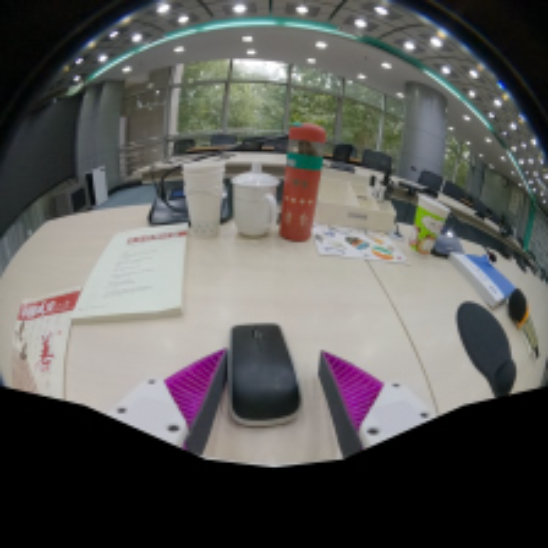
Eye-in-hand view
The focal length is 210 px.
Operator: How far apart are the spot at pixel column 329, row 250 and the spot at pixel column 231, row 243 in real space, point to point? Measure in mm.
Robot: Around 183 mm, point to point.
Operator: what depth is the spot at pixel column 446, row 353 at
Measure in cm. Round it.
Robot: Roughly 20 cm.
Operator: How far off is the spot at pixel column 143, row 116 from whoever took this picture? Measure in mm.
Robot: Depth: 3238 mm.
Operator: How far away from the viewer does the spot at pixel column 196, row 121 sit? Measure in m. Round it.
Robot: I'd say 3.82 m.
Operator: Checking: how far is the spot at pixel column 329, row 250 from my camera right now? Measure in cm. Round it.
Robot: That's 39 cm.
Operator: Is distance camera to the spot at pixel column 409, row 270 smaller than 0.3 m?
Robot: No
